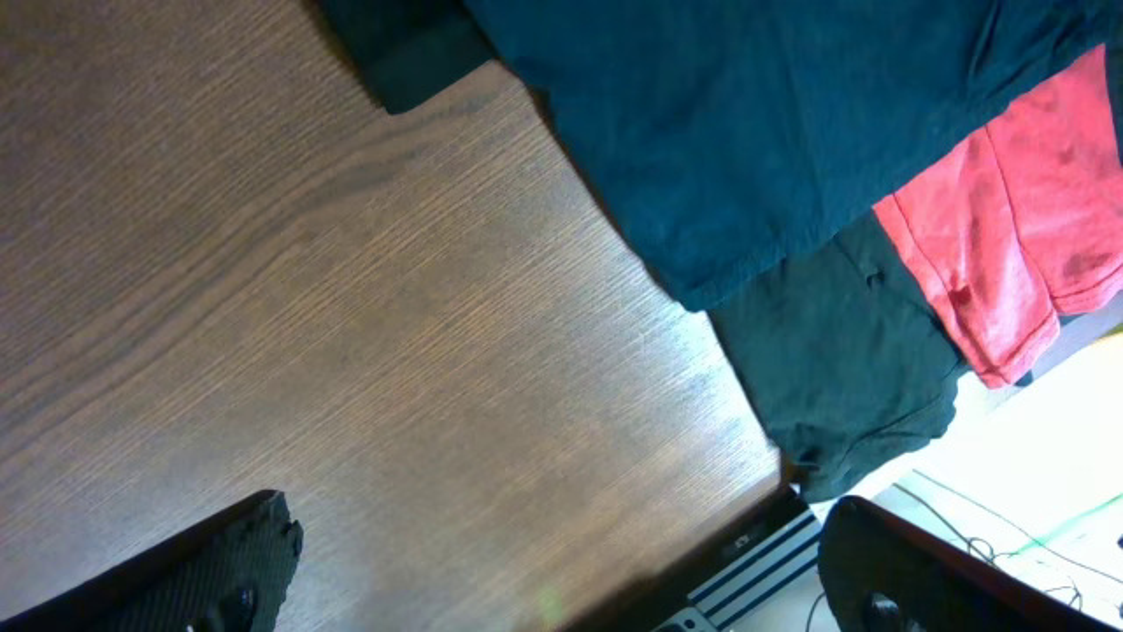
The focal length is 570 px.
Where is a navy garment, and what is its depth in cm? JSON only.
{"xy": [755, 113], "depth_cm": 26.0}
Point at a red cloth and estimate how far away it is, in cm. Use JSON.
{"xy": [1004, 220], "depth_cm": 31.5}
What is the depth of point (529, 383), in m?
0.312
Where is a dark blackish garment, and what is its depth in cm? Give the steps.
Position in the image: (848, 362)
Opposite edges: (755, 410), (929, 308)
Span in pixels = √((929 - 755)² + (410 - 308)²) = 202 px
Actual span ≈ 11.8 cm
Distance = focal length · actual span / span in pixels = 570 · 11.8 / 202 = 33.3 cm
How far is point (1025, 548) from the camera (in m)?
0.471
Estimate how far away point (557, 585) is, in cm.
37.4
